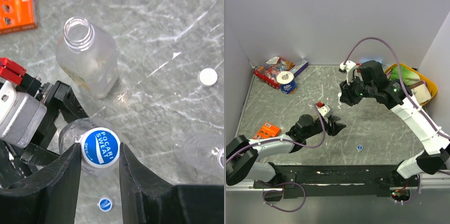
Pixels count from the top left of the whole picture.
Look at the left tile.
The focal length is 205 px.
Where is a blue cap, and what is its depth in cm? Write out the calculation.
Position in the image: (100, 147)
Edges: (81, 147), (119, 147)
Apparent size = 119 - 81 = 38 px
Actual size ≈ 2.6 cm
Depth = focal length * actual size / apparent size = 205 * 2.6 / 38 = 14.0 cm
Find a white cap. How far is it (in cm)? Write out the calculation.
Position in the image: (207, 77)
Edges: (197, 77), (217, 77)
Apparent size = 217 - 197 = 20 px
Actual size ≈ 4.2 cm
Depth = focal length * actual size / apparent size = 205 * 4.2 / 20 = 43.0 cm
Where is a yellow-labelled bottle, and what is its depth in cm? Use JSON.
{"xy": [87, 54], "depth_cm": 28.4}
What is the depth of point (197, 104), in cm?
45.8
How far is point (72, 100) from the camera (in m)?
0.246
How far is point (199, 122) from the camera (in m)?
0.456
